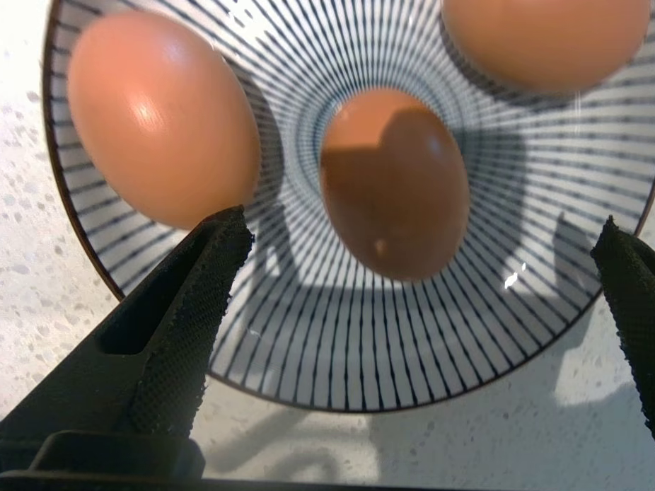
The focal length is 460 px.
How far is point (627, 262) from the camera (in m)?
0.105
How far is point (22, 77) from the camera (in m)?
0.141
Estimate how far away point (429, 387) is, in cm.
16.8
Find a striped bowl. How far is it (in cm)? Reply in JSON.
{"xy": [346, 340], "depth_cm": 17.3}
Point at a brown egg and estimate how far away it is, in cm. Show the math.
Position in the image: (158, 101)
Edges: (85, 149), (238, 82)
Size in the image = √((238 − 85)² + (149 − 82)²) = 167 px
Physical size ≈ 4.0 cm
Depth = focal length × physical size ÷ size in the image = 460 × 4.0 ÷ 167 = 11.0 cm
